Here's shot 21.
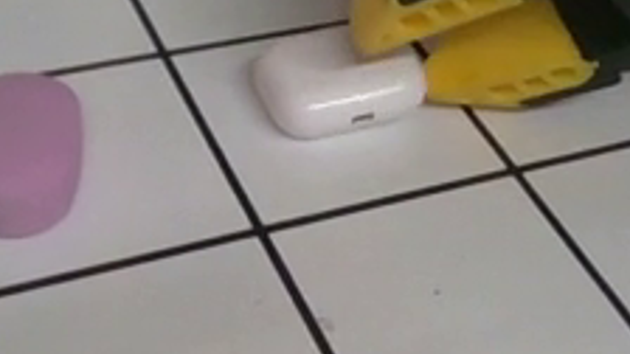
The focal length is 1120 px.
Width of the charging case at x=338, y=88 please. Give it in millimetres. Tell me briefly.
Somewhere near 36 mm.
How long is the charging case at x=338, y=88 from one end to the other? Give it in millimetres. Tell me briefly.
Roughly 61 mm at its longest.
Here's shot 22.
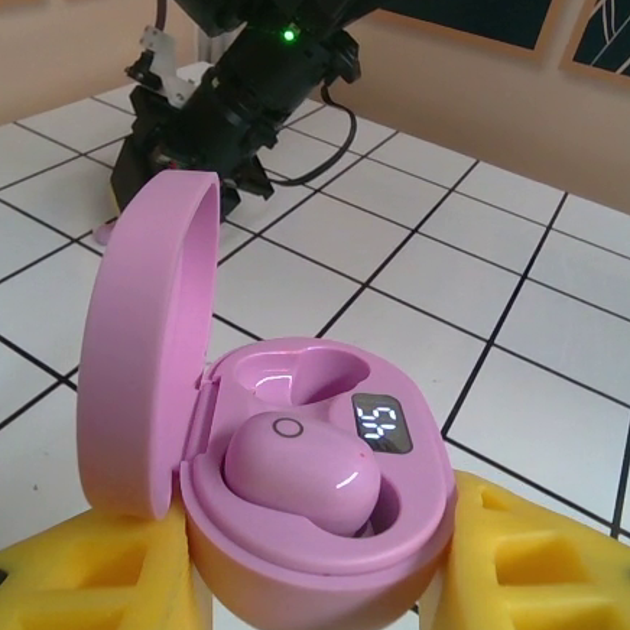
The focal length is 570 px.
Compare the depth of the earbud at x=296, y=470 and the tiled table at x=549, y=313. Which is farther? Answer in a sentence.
It would be the tiled table.
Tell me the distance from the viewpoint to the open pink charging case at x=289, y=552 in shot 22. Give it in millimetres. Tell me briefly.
67 mm, roughly.
